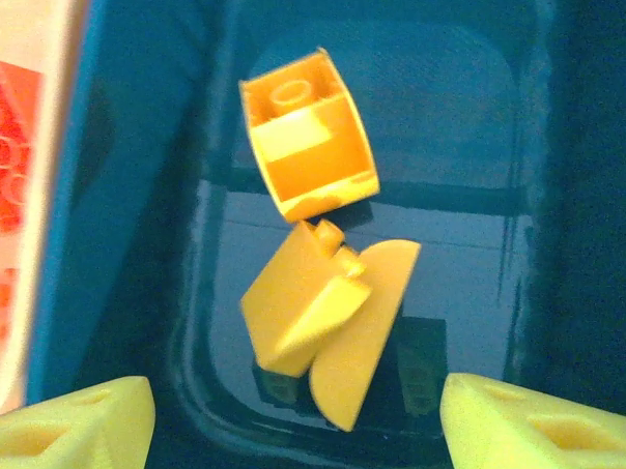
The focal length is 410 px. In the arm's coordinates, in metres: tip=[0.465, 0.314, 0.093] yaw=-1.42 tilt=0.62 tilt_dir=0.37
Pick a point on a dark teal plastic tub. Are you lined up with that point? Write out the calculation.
Dark teal plastic tub: at (488, 96)
Going straight down, the gripper lands at: (313, 370)
Offset right in the image ≈ 0.068 m
Offset up in the image ≈ 0.102 m
Image right, in the arm's axes = (cos(yaw), sin(yaw)) = (cos(-1.42), sin(-1.42)) = (0.150, -0.989)
Image up, in the arm's axes = (-sin(yaw), cos(yaw)) = (0.989, 0.150)
Move = offset right × image right + offset up × image up = 0.068 × (0.150, -0.989) + 0.102 × (0.989, 0.150) = (0.111, -0.052) m
New position = tip + move = (0.465, 0.314) + (0.111, -0.052) = (0.576, 0.262) m
Length of the move = √(0.111² + (-0.052)²) = 0.123 m
Lined up (within 0.02 m)? 0.123 ≥ 0.02, so no
